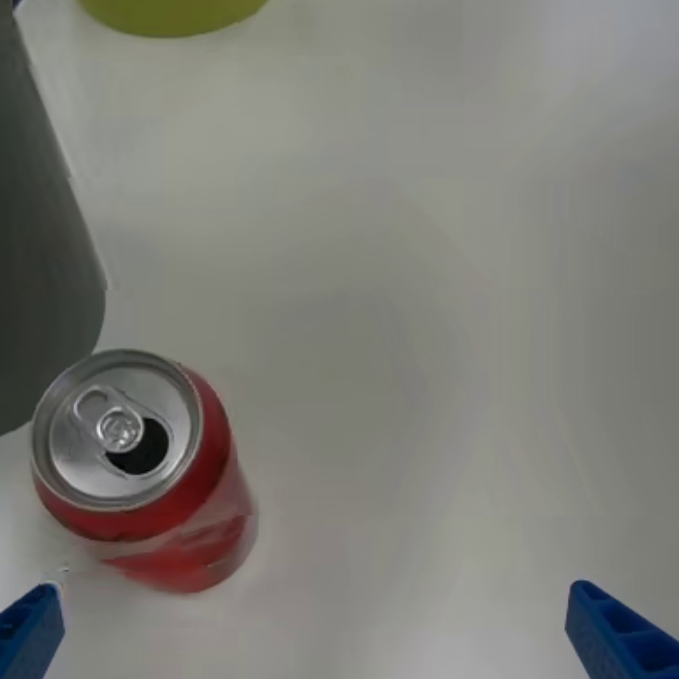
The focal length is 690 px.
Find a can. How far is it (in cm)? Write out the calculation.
Position in the image: (153, 470)
Edge pixels: (44, 505), (234, 445)
Size in the image = √((234 − 44)² + (505 − 445)²) = 199 px
Physical size ≈ 6.1 cm
Depth = focal length × physical size / size in the image = 690 × 6.1 / 199 = 21.2 cm
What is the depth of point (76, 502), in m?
0.206
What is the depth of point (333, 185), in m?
0.415
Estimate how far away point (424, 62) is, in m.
0.460
